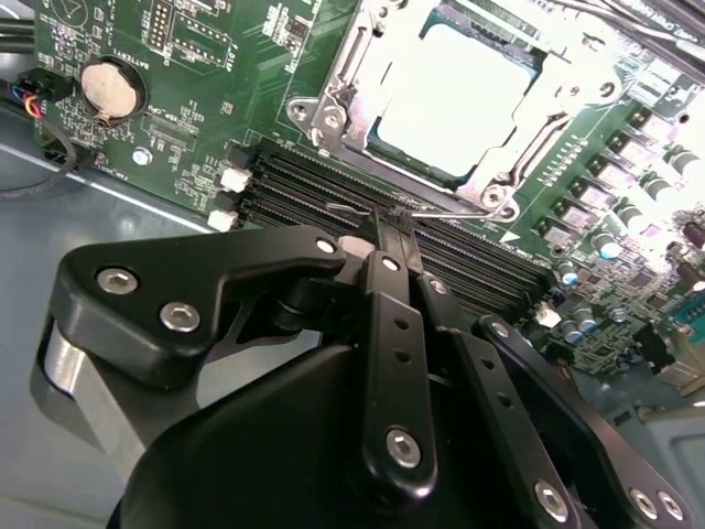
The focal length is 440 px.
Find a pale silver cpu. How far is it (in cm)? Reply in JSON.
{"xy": [457, 93], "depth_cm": 14.8}
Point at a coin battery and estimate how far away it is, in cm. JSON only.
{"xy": [114, 90], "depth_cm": 15.8}
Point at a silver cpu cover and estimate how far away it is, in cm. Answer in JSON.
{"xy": [343, 66], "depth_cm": 14.8}
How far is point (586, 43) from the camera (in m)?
0.142
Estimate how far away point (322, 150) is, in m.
0.168
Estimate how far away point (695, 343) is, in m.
0.204
